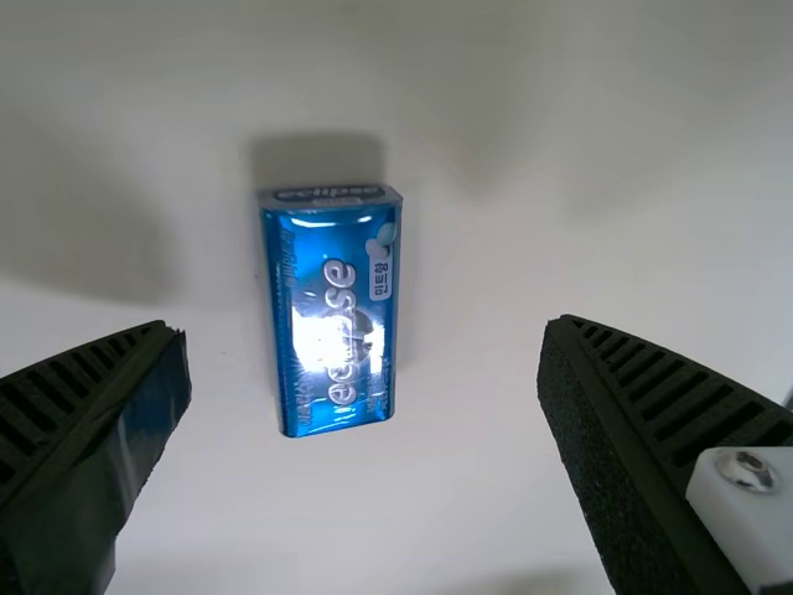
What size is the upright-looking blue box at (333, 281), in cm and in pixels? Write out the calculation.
True size ~ 7.5 cm
Edges: (329, 186), (341, 427)
Apparent size = sqrt((341 - 329)**2 + (427 - 186)**2) = 241 px
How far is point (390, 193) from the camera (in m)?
0.136
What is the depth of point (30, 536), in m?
0.063
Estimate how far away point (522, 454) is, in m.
0.226
